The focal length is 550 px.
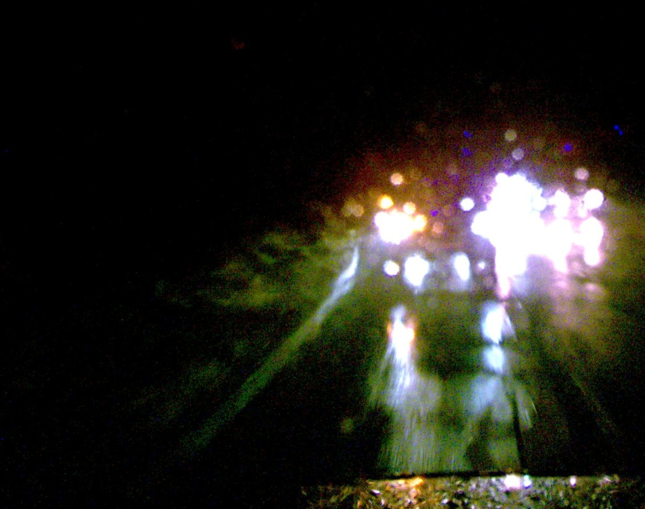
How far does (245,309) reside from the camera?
6843 mm

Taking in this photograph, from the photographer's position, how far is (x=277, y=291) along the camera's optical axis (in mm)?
8071

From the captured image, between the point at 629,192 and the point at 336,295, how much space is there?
62.3m

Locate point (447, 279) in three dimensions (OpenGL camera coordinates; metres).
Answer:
(1.83, -0.41, -8.25)

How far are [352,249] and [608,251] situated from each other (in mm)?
6173

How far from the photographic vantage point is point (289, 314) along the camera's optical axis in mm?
6570

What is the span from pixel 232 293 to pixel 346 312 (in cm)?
161

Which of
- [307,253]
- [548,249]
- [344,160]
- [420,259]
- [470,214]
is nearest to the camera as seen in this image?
[420,259]

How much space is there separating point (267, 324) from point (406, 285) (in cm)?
330

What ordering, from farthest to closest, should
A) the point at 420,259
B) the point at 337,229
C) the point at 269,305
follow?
the point at 337,229
the point at 420,259
the point at 269,305

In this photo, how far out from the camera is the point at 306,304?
23.0 ft

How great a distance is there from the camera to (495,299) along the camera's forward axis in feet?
24.4

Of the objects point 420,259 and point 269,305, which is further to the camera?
point 420,259

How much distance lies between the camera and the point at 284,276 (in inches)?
350

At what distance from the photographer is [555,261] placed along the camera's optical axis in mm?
8453

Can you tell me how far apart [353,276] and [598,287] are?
4.29 meters

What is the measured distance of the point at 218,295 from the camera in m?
8.04

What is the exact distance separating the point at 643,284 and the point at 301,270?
554cm

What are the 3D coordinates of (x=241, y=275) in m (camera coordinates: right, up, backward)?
(-1.25, -0.31, -9.83)

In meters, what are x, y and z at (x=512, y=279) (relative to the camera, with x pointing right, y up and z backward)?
(3.00, -0.46, -8.61)

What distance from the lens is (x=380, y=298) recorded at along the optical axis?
26.6ft

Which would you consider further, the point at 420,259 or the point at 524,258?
the point at 524,258

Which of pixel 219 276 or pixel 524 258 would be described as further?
pixel 524 258
